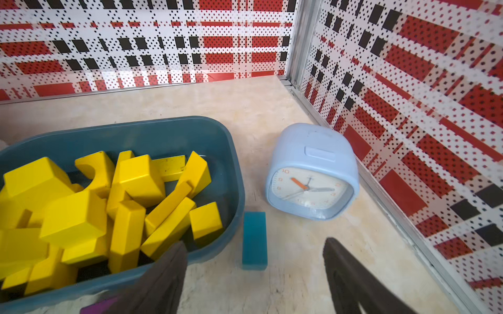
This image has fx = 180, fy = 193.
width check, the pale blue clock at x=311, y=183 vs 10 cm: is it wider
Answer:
No.
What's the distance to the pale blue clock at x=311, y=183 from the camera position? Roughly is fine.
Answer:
Estimated at 19 cm.
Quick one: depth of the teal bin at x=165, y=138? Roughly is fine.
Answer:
Approximately 24 cm.
